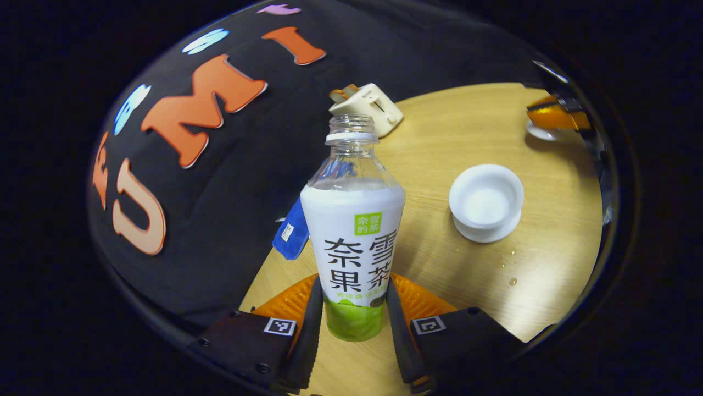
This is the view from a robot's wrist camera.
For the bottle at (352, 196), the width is 5.0 centimeters.
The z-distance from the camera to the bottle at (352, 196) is 7.7 centimeters.
